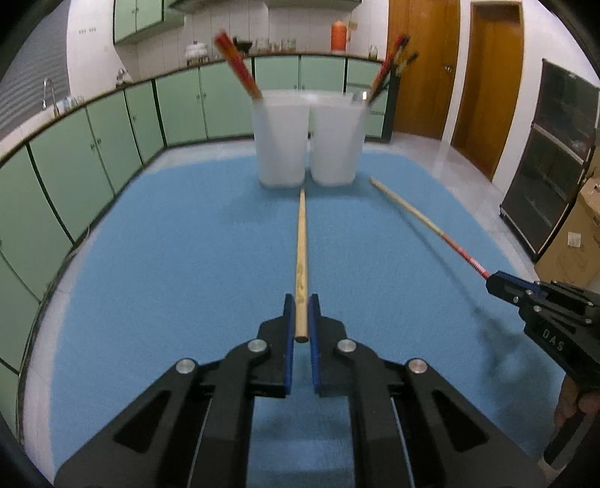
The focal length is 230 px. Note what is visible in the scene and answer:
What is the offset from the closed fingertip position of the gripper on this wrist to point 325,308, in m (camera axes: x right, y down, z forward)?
(0.021, 0.017, 0.056)

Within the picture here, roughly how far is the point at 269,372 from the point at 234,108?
6.834 feet

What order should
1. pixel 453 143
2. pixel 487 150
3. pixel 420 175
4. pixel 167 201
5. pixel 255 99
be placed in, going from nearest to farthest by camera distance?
pixel 255 99 → pixel 167 201 → pixel 420 175 → pixel 487 150 → pixel 453 143

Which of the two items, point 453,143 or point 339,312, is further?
point 453,143

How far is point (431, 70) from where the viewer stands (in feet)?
5.53

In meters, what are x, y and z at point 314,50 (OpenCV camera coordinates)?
(0.136, -1.908, 1.647)

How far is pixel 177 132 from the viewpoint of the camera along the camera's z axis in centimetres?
176.4

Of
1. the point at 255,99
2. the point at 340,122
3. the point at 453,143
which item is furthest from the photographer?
the point at 453,143

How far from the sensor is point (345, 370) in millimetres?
71

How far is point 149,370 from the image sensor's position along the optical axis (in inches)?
5.42

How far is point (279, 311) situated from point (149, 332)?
0.394ft

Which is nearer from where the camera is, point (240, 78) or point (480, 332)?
point (480, 332)

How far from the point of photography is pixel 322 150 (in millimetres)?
288

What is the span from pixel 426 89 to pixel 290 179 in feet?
8.86

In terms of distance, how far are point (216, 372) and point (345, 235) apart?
205 mm

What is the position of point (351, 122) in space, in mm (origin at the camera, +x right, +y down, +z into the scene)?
(64, -155, 254)

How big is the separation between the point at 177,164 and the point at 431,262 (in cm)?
189.2

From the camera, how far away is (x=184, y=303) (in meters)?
0.19

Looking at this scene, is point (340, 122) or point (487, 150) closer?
point (340, 122)

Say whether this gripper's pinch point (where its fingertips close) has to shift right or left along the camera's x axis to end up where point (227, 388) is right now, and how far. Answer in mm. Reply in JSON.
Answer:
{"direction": "left", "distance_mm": 22}

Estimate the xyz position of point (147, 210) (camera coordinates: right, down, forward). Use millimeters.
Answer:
(-230, -55, 287)

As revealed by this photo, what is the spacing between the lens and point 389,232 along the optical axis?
0.25 meters

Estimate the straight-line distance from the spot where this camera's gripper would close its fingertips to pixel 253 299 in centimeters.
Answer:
7.5

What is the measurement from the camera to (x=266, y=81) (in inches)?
59.16

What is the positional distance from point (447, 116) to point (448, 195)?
108.87 inches

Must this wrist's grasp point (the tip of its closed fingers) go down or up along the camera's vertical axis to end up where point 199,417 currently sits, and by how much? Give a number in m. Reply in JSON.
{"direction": "down", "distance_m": 0.022}

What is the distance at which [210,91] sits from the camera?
1.53 metres
